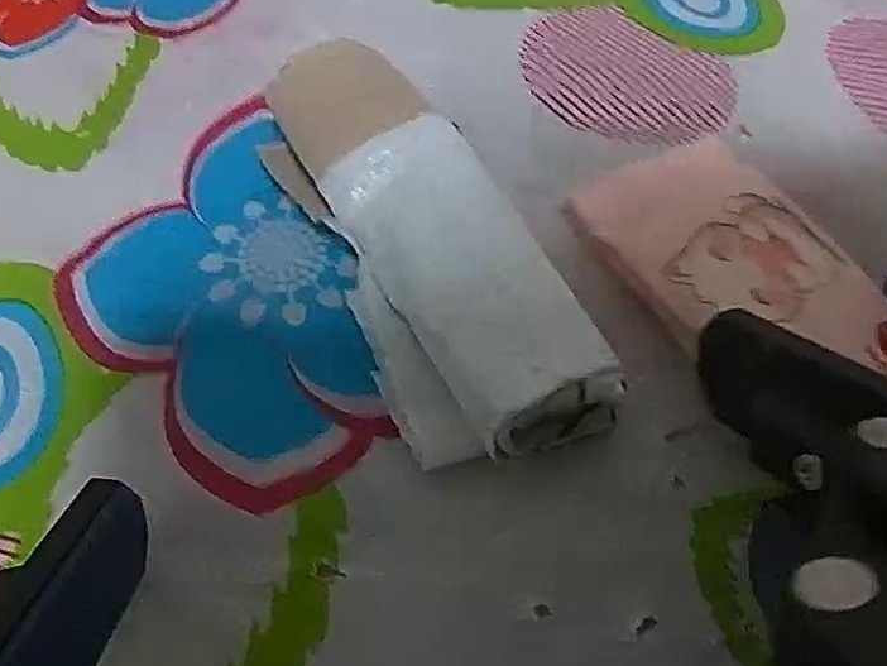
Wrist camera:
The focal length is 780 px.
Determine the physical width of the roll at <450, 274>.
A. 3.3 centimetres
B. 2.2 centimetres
A.
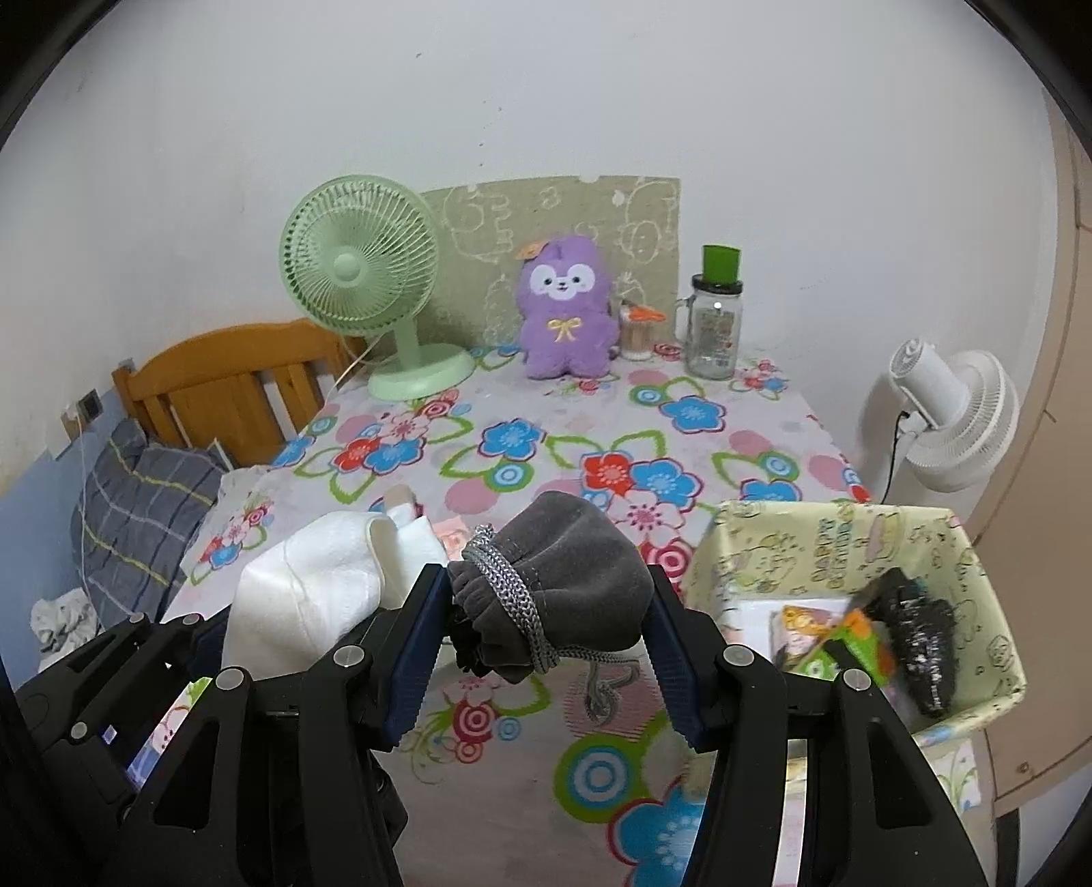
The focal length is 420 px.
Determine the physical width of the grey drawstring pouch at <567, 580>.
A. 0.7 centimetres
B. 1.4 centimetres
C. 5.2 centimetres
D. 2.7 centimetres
C.
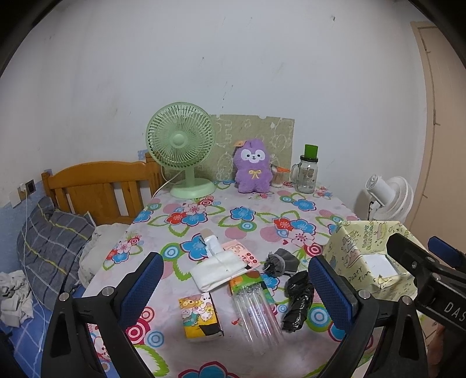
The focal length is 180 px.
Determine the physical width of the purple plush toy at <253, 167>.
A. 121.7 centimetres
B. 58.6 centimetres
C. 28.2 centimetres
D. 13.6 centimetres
D.
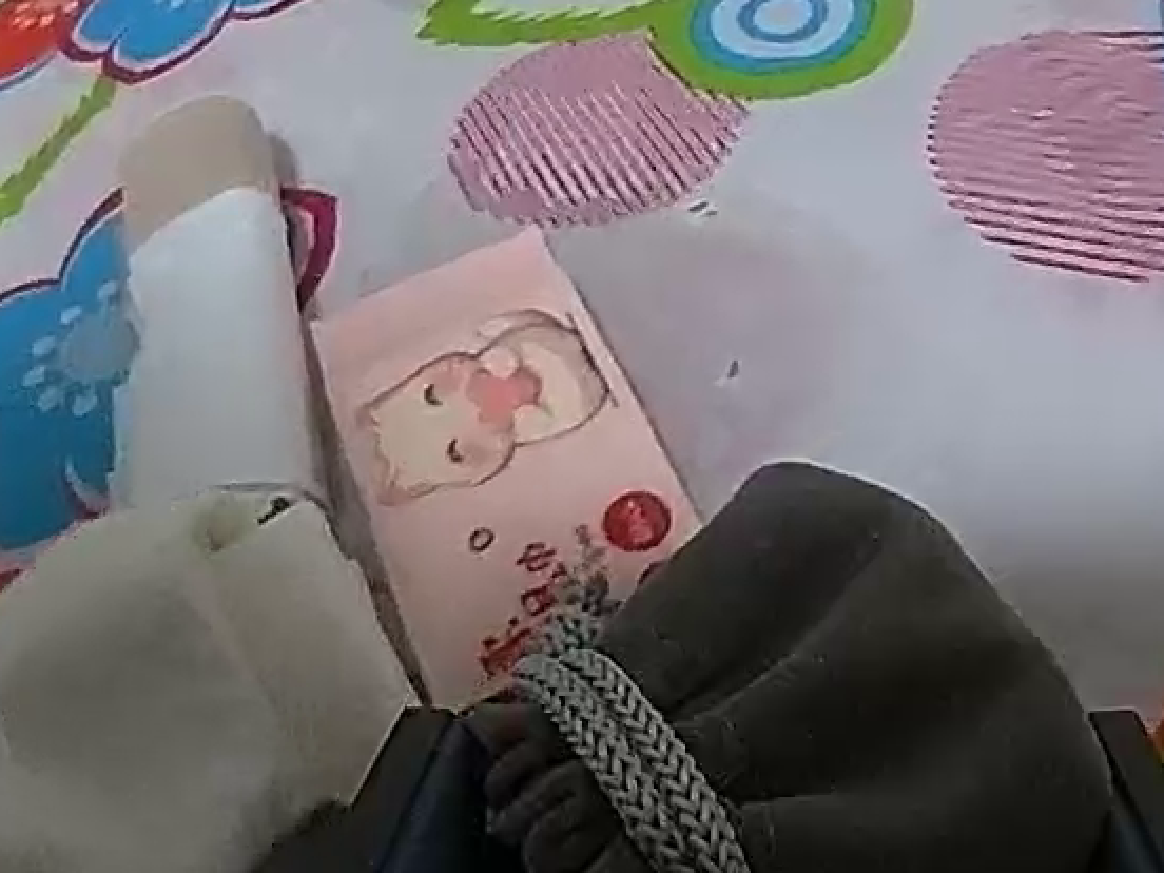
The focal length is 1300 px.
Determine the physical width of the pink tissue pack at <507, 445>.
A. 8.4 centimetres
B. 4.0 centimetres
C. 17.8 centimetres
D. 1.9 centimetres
B.
